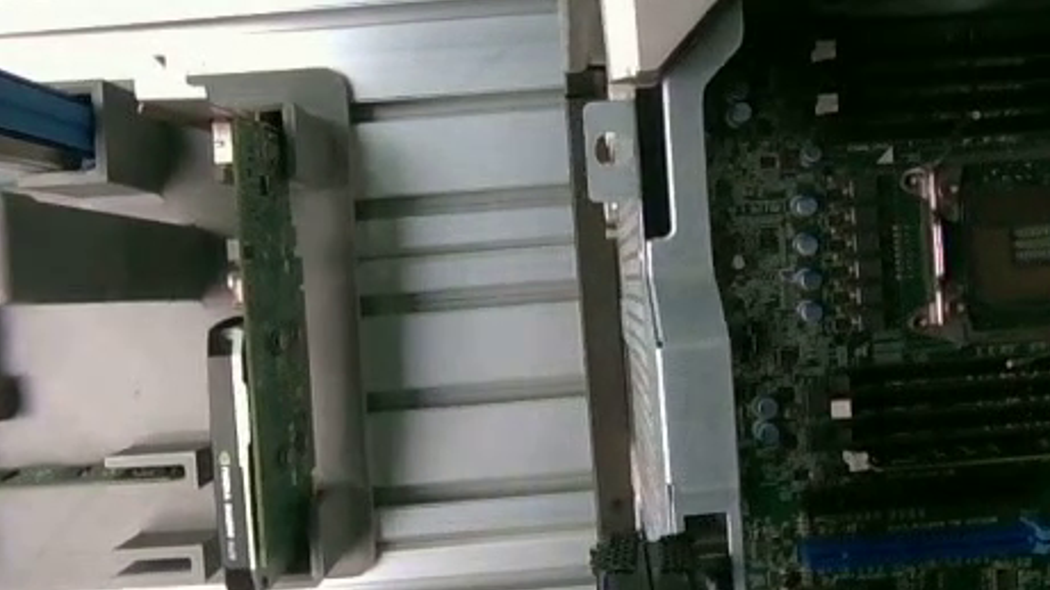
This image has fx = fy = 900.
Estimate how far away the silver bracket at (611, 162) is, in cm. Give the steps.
True size ≈ 2.4 cm
Endpoints: (608, 100), (614, 200)
Size in pixels = √((614 − 608)² + (200 − 100)²) = 100 px
Depth = focal length × true size / size in pixels = 900 × 2.4 / 100 = 21.6 cm
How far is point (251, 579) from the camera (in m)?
0.29
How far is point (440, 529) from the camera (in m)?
0.37
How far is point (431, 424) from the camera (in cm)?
37.0
